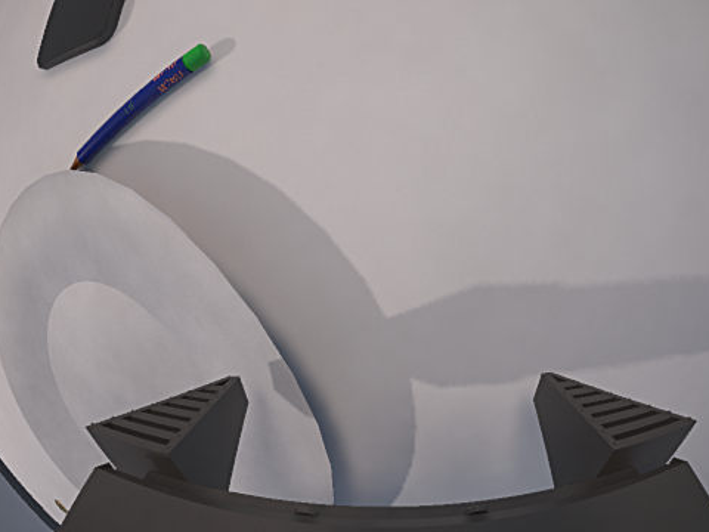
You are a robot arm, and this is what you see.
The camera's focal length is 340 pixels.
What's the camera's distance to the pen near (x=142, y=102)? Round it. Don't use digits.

four inches

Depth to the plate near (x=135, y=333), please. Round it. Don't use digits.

five inches

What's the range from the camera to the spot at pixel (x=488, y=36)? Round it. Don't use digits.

four inches

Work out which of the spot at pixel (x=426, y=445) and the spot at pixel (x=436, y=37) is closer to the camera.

the spot at pixel (x=436, y=37)

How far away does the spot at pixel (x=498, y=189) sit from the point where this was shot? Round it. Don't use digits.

four inches

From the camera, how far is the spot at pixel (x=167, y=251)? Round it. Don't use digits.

four inches

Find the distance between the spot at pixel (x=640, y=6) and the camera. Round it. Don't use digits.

three inches

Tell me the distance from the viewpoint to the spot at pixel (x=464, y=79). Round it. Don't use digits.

four inches

